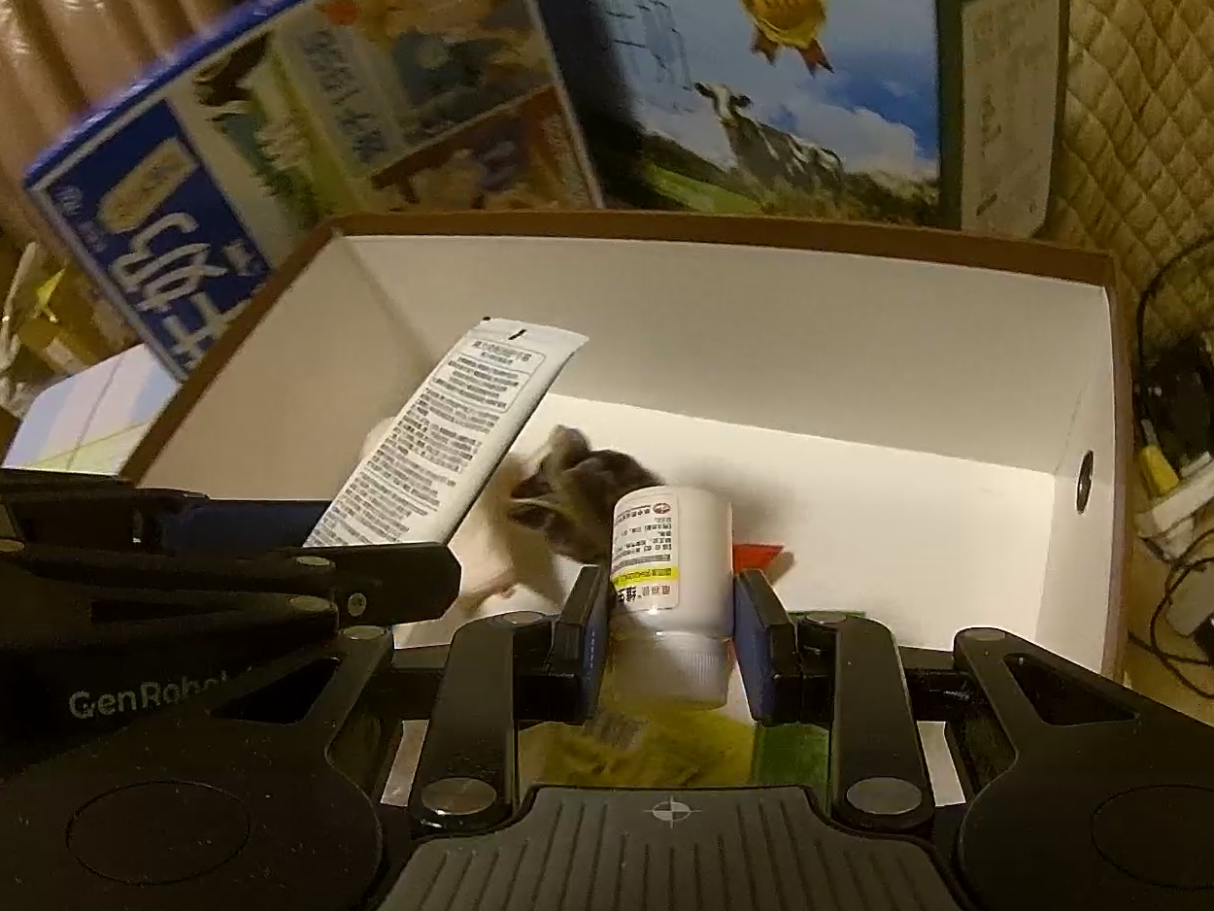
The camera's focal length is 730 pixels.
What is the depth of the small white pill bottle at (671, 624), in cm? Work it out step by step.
Physical size ≈ 4.2 cm
Edges: (671, 486), (671, 701)
Size in the image = 701 - 486 = 215 px
Distance = focal length · physical size / size in the image = 730 · 4.2 / 215 = 14.3 cm
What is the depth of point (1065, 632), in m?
0.186
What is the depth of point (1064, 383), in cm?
23.0
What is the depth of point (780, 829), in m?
0.054
